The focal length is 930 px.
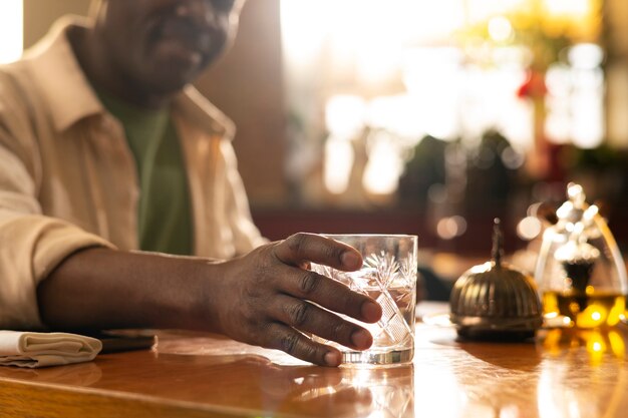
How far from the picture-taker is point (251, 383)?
2.42 ft

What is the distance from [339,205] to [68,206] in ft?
11.6

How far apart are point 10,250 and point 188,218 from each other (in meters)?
0.97

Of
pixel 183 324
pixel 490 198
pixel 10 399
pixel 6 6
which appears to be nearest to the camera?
pixel 10 399

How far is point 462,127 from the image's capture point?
20.1 ft

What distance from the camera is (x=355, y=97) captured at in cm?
572

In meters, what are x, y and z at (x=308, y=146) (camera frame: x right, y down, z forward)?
(-0.03, -0.37, 5.51)

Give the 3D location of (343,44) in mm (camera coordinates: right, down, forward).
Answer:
(186, -1032, 5855)

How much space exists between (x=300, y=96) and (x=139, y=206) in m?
3.99

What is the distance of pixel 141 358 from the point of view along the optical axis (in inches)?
35.7

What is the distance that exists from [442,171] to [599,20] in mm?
1755

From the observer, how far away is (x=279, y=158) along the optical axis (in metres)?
5.23

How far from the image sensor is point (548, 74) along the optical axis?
6078 millimetres

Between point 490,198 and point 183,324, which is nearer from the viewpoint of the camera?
point 183,324

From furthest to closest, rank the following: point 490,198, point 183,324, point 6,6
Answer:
point 490,198
point 6,6
point 183,324

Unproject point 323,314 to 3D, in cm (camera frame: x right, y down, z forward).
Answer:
(1, 9, 84)

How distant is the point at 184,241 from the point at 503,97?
178 inches

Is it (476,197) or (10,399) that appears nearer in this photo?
(10,399)

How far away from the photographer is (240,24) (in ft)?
17.0

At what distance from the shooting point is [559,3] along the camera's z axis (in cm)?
542

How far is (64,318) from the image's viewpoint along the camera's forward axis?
1.07 m

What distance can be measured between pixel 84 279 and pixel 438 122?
532 cm

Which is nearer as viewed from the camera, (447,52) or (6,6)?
(6,6)
